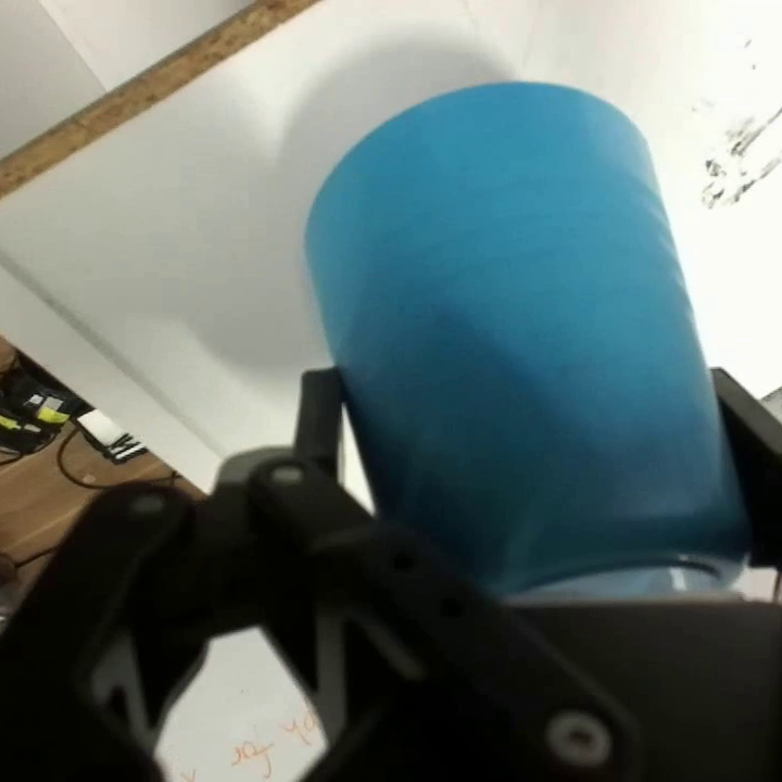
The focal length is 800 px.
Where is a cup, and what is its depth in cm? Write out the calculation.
Pixel: (508, 294)
Edges: (349, 408), (692, 312)
Size in the image = sqrt((692 - 349)^2 + (408 - 312)^2) = 356 px
Real size: about 6.4 cm
Distance from the camera = focal length * real size / size in the image = 800 * 6.4 / 356 = 14.4 cm
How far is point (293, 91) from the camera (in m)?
0.176
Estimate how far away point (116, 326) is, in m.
0.203
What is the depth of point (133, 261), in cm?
19.2
